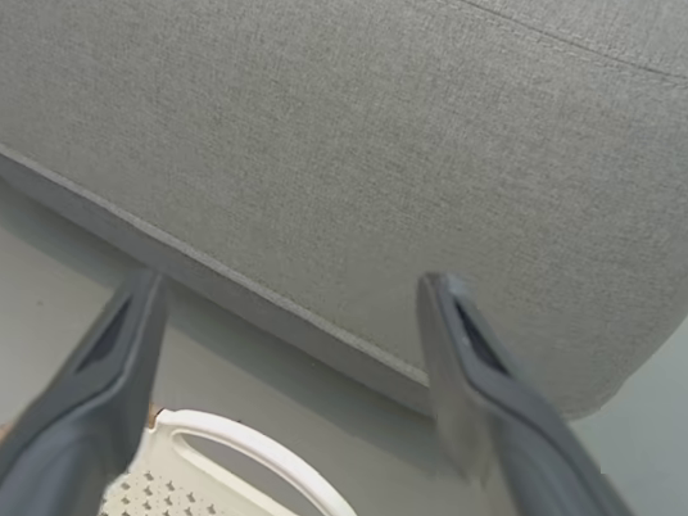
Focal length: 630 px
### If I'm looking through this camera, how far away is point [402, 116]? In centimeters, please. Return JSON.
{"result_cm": 31.5}

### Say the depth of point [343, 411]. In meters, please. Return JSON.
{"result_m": 0.509}

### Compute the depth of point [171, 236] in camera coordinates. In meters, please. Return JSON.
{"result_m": 0.427}

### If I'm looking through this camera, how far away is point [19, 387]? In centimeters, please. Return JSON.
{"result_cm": 44.8}

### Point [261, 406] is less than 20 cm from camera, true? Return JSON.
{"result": false}

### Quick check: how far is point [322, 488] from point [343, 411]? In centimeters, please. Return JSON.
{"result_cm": 22.6}

